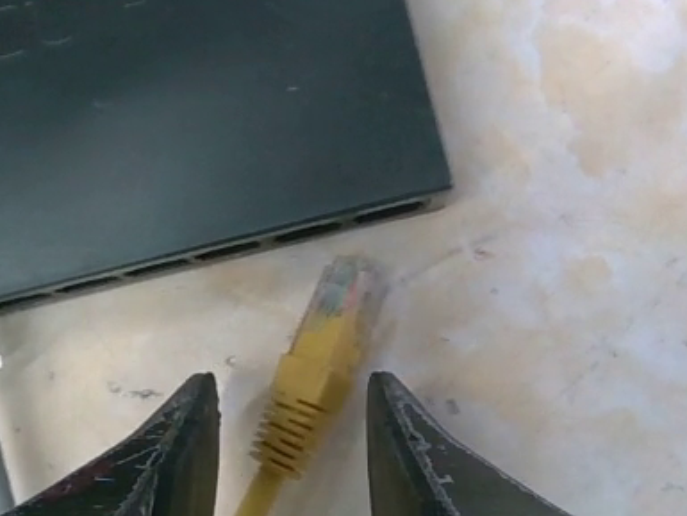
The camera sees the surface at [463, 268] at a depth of 0.16 m.
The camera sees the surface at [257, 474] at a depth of 0.15 m.
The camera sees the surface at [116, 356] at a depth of 0.16 m.
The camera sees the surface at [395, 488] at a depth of 0.10 m.
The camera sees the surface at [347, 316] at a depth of 0.15 m.
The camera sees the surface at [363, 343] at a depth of 0.16 m.
